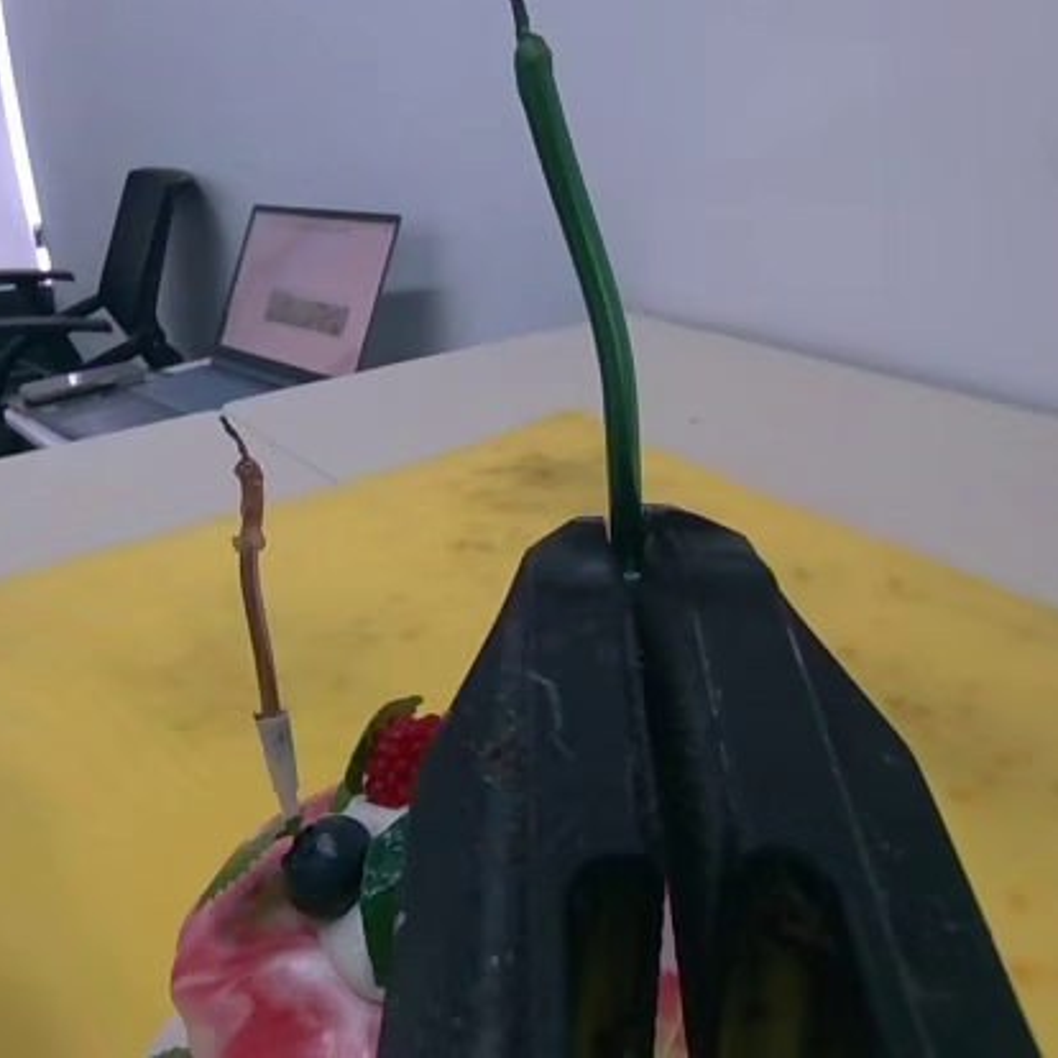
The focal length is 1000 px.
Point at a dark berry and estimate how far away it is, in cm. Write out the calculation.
Position in the image: (323, 865)
Edge pixels: (285, 858), (360, 872)
Apparent size = √((360 − 285)² + (872 − 858)²) = 76 px
True size ≈ 1.2 cm
Depth = focal length × true size ÷ apparent size = 1000 × 1.2 ÷ 76 = 15.8 cm
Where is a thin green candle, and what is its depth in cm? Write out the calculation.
Position in the image: (532, 60)
Edge pixels: (536, 33), (641, 541)
Apparent size = √((641 − 536)² + (541 − 33)²) = 519 px
True size ≈ 4.7 cm
Depth = focal length × true size ÷ apparent size = 1000 × 4.7 ÷ 519 = 9.1 cm
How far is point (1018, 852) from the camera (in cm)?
26.1
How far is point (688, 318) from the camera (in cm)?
87.6
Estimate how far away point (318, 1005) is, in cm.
14.0
